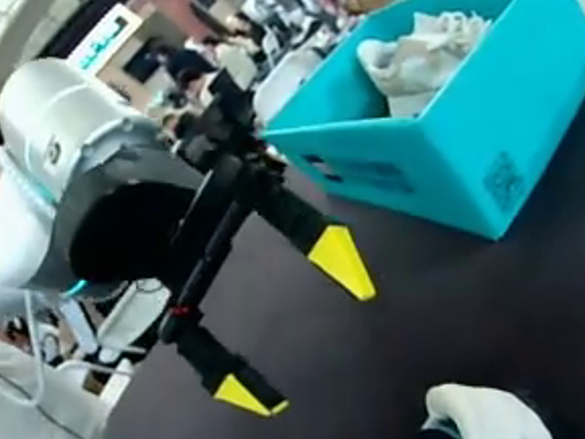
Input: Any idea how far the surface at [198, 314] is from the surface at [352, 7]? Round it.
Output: Roughly 499 cm
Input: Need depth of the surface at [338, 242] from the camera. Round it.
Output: Roughly 21 cm
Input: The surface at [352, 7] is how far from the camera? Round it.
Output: Roughly 449 cm
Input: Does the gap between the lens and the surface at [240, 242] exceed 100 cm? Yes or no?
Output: No
